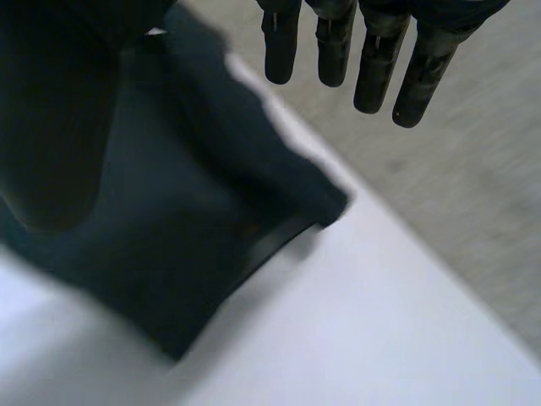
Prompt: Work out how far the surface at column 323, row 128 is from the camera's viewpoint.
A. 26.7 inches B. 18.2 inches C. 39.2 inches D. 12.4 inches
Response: A.

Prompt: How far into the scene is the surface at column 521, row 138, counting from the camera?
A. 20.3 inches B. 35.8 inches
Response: A.

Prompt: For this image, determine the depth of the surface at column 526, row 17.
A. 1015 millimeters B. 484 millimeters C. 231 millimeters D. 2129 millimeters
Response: B.

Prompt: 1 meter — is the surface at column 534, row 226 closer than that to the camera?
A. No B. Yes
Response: B.

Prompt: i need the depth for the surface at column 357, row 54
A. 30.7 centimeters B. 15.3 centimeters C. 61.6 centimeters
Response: C.

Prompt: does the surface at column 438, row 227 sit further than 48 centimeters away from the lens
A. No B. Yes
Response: B.

